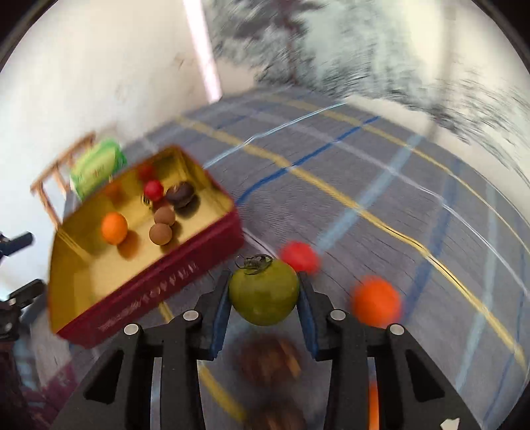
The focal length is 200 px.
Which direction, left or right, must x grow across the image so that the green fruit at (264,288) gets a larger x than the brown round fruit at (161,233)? Right.
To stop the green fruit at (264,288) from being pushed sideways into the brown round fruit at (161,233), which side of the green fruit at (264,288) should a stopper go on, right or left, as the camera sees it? Left.
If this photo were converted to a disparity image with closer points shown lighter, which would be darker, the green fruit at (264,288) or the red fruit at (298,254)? The red fruit.
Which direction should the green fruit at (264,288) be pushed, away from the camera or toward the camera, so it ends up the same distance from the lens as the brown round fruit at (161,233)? Away from the camera.
